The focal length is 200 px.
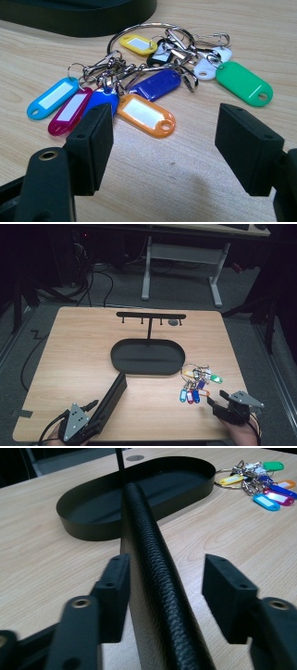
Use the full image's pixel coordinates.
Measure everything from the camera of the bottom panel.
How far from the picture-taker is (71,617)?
0.062 m

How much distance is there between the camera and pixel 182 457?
459 millimetres

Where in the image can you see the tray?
[90,527]

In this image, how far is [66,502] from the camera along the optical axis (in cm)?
34.6

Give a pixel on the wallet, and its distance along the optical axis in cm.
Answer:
(155,568), 12.2 cm

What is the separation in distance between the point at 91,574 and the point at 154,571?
0.460 ft

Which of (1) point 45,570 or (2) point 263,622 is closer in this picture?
(2) point 263,622

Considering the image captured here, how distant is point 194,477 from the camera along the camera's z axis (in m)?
0.453

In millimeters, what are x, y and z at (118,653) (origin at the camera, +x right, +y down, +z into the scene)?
(-26, 82, 172)

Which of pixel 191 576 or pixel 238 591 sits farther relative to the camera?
pixel 191 576

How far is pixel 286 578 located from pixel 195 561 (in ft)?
0.352

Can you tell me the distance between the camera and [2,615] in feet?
0.644

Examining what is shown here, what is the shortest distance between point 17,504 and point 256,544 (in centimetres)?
41.5

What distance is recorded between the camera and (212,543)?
288 millimetres

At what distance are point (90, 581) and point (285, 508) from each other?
36.2 centimetres

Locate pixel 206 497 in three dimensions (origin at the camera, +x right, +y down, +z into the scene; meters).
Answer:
(0.114, -0.122, 0.396)

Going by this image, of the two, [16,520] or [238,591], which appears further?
[16,520]

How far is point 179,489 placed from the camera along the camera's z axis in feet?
1.345

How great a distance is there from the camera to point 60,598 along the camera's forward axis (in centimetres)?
21.4
